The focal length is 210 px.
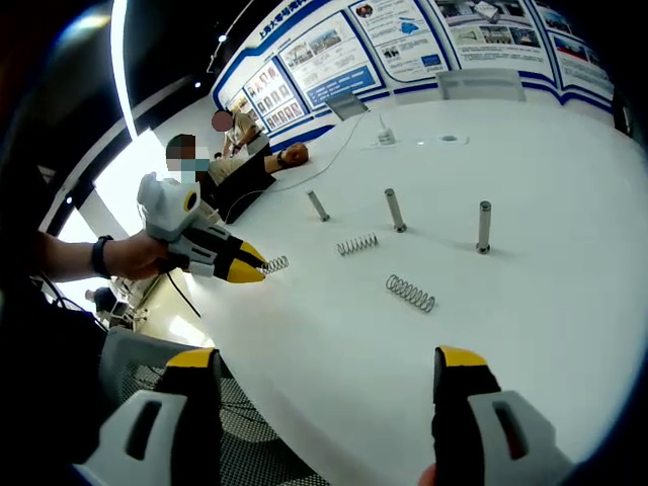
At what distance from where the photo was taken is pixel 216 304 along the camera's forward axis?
335 mm

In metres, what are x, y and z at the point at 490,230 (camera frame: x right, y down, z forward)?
(0.185, -0.024, 0.191)

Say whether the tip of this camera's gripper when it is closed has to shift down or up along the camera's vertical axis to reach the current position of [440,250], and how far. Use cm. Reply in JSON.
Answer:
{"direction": "up", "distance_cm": 6.2}

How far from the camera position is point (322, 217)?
35.4 cm

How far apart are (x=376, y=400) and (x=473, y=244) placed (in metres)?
0.18

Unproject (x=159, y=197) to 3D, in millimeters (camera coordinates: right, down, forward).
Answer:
(-181, -57, 170)

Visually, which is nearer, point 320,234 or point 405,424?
point 405,424

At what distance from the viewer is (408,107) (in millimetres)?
768

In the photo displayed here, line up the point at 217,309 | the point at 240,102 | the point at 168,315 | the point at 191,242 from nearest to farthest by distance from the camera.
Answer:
the point at 191,242
the point at 217,309
the point at 168,315
the point at 240,102

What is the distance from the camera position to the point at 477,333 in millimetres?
134

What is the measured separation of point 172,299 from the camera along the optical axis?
2342 millimetres

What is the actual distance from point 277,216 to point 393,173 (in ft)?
0.86

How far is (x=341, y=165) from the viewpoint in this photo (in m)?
0.52

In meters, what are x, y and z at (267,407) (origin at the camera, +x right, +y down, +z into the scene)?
(-0.061, 0.157, 0.165)

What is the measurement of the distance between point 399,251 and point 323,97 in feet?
9.08

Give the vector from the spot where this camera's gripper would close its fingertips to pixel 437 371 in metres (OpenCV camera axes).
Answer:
(0.056, 0.004, -0.034)

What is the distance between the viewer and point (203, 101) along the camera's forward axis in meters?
3.25

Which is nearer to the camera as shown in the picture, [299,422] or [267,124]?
[299,422]

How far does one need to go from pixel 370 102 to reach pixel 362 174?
2178 mm

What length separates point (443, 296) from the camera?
0.17 metres

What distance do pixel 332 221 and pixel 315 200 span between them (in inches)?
1.72

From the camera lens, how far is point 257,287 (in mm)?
313

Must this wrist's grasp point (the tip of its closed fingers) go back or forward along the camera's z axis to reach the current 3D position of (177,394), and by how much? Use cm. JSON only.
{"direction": "back", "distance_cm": 6.9}

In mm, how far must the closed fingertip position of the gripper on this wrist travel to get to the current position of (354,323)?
77

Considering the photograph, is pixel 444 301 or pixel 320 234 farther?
pixel 320 234

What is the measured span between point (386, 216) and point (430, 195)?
76 millimetres

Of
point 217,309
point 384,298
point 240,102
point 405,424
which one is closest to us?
point 405,424
